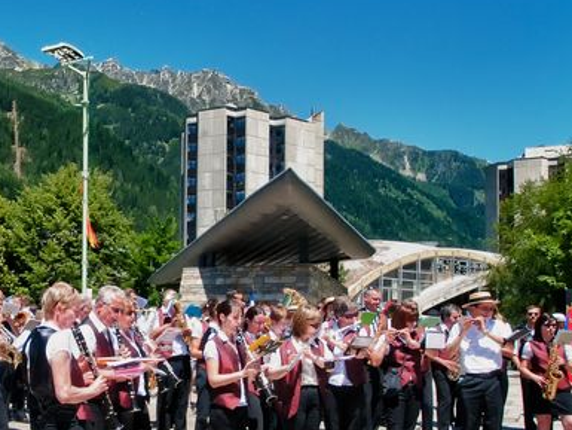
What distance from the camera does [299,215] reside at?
114 feet

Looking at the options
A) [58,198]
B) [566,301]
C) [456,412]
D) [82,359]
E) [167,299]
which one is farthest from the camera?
[58,198]

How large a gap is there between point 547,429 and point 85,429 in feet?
22.4

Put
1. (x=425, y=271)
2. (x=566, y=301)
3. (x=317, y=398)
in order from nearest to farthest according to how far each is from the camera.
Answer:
(x=317, y=398), (x=566, y=301), (x=425, y=271)

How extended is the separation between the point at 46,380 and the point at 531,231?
3298 centimetres

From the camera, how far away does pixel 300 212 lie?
34561 mm

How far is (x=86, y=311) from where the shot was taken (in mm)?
5027

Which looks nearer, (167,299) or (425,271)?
(167,299)

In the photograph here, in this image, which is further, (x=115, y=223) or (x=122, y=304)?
(x=115, y=223)

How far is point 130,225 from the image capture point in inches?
1958

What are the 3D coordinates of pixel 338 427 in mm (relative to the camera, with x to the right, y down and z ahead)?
(547, 2296, 7651)

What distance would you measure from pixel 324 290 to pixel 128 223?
18.2m

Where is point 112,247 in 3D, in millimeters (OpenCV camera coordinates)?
(-11306, 2080, 45071)

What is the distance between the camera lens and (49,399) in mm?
4178

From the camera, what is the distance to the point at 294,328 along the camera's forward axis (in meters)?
6.89

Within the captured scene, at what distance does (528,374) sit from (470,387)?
1.31 meters

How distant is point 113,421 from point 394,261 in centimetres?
6604

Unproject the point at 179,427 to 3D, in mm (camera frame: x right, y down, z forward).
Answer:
(-1625, 3242, 10465)

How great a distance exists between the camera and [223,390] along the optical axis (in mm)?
6058

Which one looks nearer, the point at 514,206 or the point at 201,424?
the point at 201,424

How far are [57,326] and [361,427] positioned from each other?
6400 millimetres

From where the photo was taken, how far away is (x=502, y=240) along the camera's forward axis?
37421 millimetres

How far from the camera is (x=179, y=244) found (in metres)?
63.2
